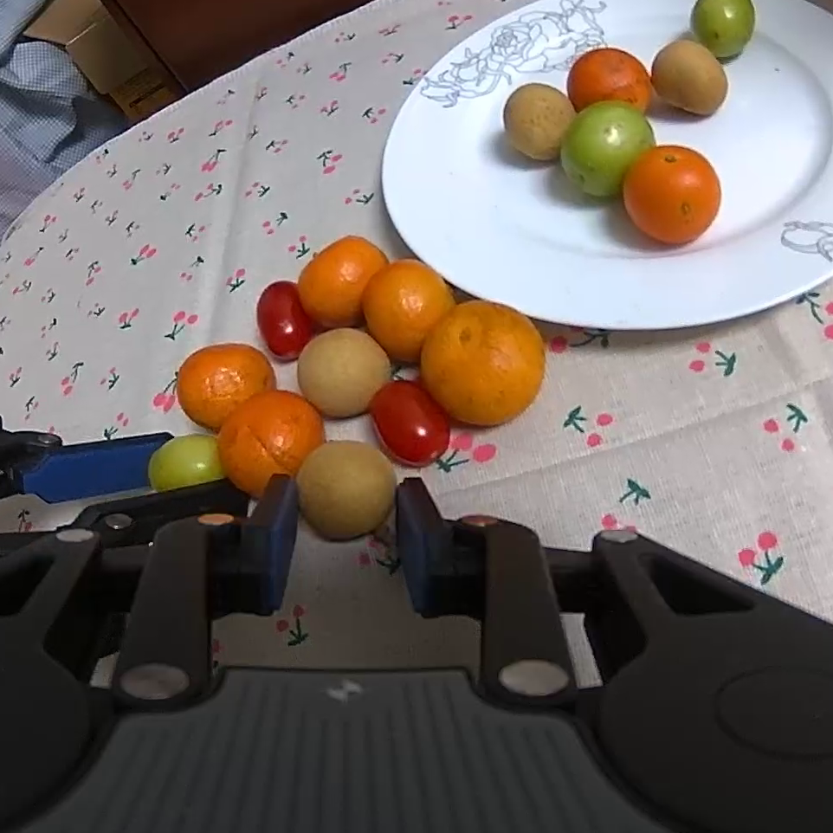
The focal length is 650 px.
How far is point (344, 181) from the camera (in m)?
0.281
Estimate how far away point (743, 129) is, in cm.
18.8
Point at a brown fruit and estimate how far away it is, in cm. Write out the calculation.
Position in the image: (346, 485)
Edges: (339, 441), (358, 538)
Size in the image = √((358 − 339)² + (538 − 441)²) = 99 px
Actual size ≈ 2.3 cm
Distance = focal length × actual size ÷ size in the image = 650 × 2.3 ÷ 99 = 15.1 cm
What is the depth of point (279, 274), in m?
0.263
